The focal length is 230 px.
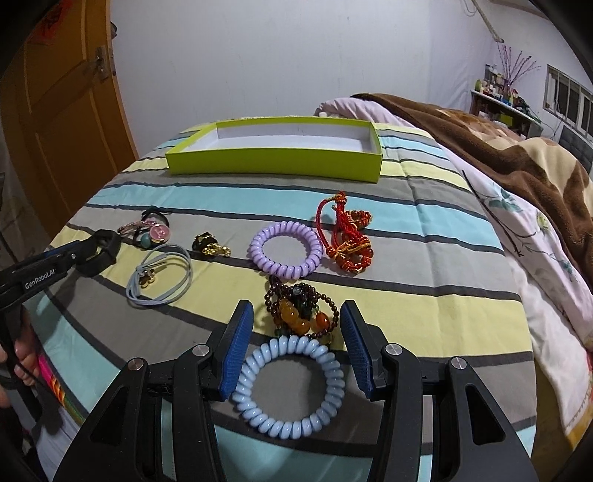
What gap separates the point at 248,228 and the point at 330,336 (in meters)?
0.11

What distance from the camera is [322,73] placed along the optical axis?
3.540 ft

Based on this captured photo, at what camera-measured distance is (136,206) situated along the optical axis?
23.3cm

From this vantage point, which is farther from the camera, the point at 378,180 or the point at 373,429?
the point at 378,180

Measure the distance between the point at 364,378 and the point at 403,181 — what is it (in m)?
0.22

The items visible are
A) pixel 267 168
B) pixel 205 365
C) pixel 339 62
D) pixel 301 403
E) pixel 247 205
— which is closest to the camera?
pixel 205 365

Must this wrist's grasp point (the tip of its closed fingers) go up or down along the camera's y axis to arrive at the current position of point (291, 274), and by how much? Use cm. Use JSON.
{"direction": "up", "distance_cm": 2.0}

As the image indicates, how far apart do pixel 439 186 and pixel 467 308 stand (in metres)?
0.16

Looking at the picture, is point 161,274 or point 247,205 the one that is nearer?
point 161,274

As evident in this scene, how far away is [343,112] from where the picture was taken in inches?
23.94

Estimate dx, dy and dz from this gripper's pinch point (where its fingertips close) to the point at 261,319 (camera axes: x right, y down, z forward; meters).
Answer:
(-0.021, 0.005, 0.001)

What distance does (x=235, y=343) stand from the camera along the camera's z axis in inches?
3.37

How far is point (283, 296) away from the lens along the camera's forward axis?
12.0 cm

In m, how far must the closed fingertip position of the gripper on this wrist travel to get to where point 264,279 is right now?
0.03

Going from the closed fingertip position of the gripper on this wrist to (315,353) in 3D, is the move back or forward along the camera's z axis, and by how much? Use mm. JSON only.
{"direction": "back", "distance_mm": 24}

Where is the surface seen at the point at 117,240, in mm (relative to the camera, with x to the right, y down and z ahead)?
(-176, -8, 176)

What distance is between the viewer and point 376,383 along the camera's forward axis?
6.5cm

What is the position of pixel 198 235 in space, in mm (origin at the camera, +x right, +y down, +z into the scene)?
(-75, -11, 168)

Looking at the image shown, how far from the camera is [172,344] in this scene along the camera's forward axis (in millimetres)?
115

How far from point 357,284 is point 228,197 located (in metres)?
0.15

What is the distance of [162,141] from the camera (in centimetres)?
111.2

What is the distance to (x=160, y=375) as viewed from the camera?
0.06 m

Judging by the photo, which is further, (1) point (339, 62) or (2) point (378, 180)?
(1) point (339, 62)

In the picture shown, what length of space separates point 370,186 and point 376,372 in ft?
0.64

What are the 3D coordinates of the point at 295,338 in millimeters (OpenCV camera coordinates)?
(0, 45, 109)

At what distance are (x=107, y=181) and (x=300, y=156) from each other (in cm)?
117.7

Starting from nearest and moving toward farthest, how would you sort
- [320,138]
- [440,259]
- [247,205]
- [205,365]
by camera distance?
[205,365] → [440,259] → [247,205] → [320,138]
